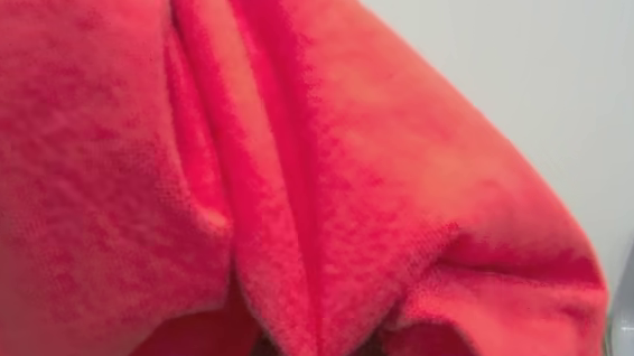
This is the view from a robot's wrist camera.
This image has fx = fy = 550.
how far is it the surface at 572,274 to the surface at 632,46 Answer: Approximately 0.673m.
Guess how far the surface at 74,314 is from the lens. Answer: Approximately 0.080m.
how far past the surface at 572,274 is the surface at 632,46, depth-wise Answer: Approximately 0.569m.
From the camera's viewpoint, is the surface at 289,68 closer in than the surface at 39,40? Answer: No.
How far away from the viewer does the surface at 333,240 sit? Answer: Approximately 0.088m.
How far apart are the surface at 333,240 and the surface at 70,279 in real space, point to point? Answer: Approximately 0.040m.
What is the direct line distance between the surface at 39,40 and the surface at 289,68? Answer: Approximately 0.038m.
